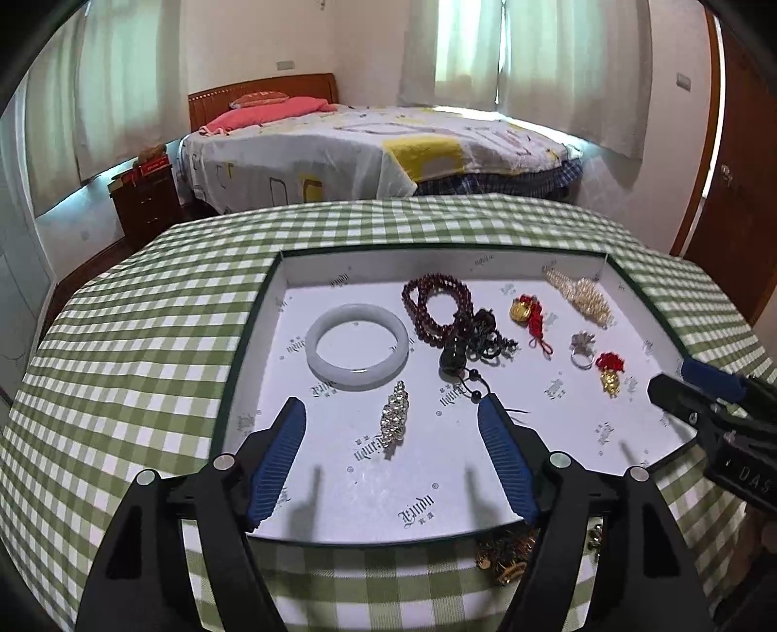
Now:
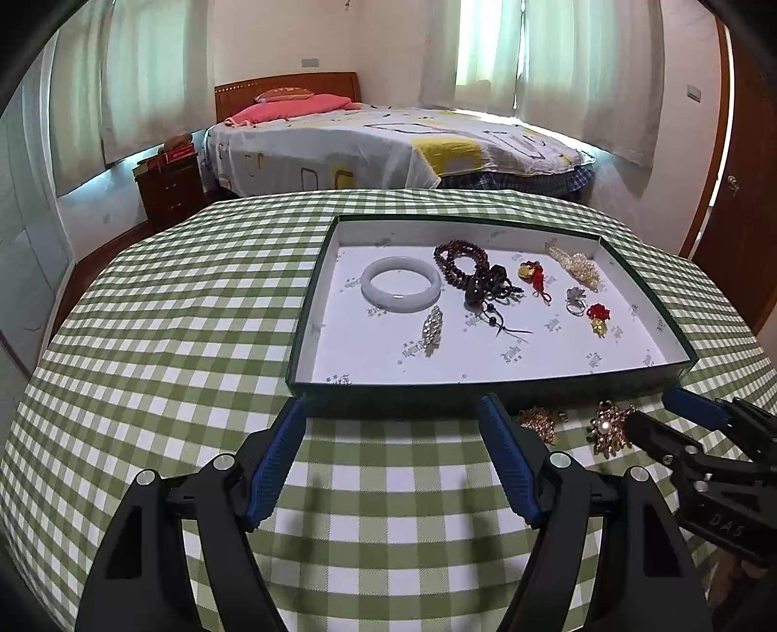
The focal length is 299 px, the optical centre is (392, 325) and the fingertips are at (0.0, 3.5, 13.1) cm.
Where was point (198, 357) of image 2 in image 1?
[144, 410]
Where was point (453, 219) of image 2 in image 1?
[428, 245]
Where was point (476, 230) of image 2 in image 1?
[457, 257]
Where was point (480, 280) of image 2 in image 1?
[460, 337]
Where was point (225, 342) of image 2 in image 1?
[168, 393]
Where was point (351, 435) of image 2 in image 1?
[294, 563]
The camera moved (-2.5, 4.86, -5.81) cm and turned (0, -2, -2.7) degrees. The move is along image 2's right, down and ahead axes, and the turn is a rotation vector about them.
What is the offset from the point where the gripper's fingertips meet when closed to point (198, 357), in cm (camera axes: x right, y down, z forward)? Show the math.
Same point in image 1: (144, 410)
Lens distortion: too large to triangulate
Depth by eye ≈ 19.7 cm
Right of the camera ≈ -15.2 cm
Down from the camera ≈ 2.5 cm
From the fingertips = (right, down, depth) − fingertips = (-15.2, 2.5, 19.7) − (0.0, 3.5, 13.1) = (-15.2, -1.0, 6.6) cm
If I closed now, would that point be between the fingertips? no
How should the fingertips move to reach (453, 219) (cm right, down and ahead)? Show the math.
Same point in image 1: (428, 245)
Lens distortion: too large to triangulate
Depth by eye ≈ 29.8 cm
Right of the camera ≈ 6.4 cm
Down from the camera ≈ -11.3 cm
From the fingertips = (right, down, depth) − fingertips = (6.4, -11.3, 29.8) − (0.0, 3.5, 13.1) = (6.4, -14.8, 16.7) cm
If I closed now, would that point be between the fingertips? no
